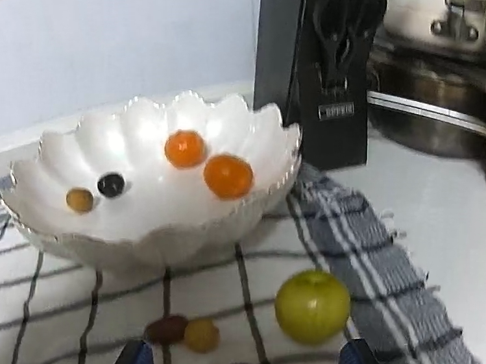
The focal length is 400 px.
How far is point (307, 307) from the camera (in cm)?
23.4
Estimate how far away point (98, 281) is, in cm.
31.4
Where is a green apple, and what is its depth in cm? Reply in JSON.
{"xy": [313, 307], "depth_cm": 23.3}
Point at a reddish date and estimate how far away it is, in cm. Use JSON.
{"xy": [166, 328], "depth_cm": 25.7}
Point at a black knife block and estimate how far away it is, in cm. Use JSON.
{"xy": [315, 52], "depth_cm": 35.3}
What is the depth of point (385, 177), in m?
0.416
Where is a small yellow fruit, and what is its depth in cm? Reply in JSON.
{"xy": [202, 335], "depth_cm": 24.8}
